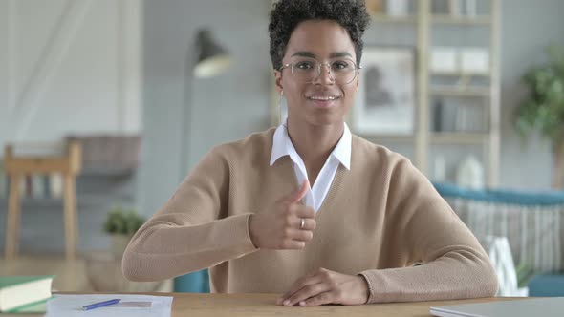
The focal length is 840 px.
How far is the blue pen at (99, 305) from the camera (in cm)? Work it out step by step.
Edges: (82, 308), (120, 300)
Real span parallel to the image plane ≈ 6.3 cm
Span in the image = sqrt((120 - 82)^2 + (308 - 300)^2) = 39 px
Depth = focal length * real span / span in the image = 840 * 6.3 / 39 = 135.7 cm
